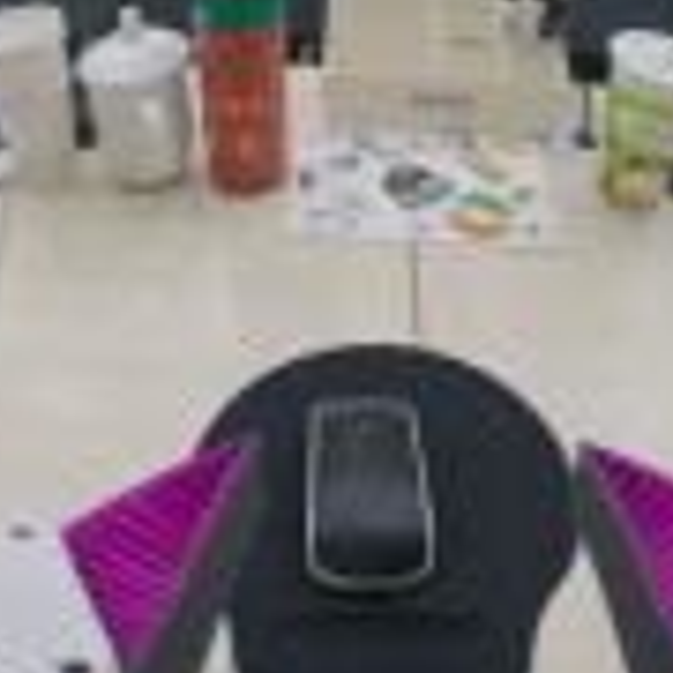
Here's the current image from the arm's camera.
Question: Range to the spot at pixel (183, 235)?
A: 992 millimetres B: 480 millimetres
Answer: B

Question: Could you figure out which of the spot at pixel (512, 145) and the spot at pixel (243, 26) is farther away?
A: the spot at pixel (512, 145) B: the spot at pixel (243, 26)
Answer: A

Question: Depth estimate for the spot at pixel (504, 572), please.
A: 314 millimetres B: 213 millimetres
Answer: A

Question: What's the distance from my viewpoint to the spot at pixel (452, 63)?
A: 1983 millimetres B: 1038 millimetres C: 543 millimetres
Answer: C

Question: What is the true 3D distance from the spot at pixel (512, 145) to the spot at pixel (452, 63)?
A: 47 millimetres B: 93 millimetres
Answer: B

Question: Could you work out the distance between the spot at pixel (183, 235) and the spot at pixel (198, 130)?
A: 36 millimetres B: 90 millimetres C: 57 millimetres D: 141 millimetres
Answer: D

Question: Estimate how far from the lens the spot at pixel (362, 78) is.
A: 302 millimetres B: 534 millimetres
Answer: B

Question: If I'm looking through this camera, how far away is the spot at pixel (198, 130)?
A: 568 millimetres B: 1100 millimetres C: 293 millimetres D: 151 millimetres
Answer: A

